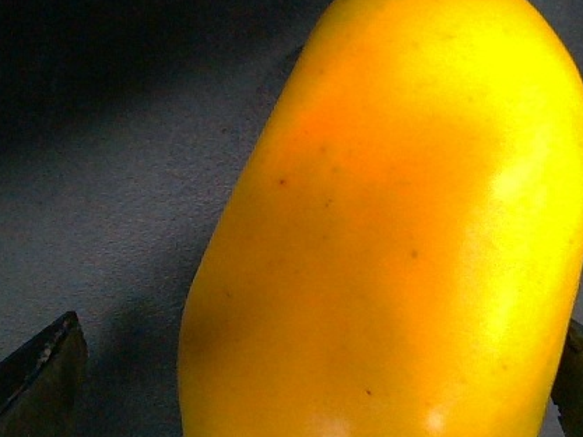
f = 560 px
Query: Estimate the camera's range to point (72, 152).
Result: 121 mm
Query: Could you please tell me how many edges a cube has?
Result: 12 edges
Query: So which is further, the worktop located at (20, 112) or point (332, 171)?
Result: The worktop located at (20, 112)
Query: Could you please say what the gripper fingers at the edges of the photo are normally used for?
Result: Grasping and holding objects
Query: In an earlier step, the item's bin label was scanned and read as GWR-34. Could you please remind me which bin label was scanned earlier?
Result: GWR-34
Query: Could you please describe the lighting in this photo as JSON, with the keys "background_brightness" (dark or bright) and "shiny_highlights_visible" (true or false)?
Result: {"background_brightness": "dark", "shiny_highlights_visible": true}
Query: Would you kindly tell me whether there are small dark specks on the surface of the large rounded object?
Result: Yes, a few small dark specks are visible on its surface.
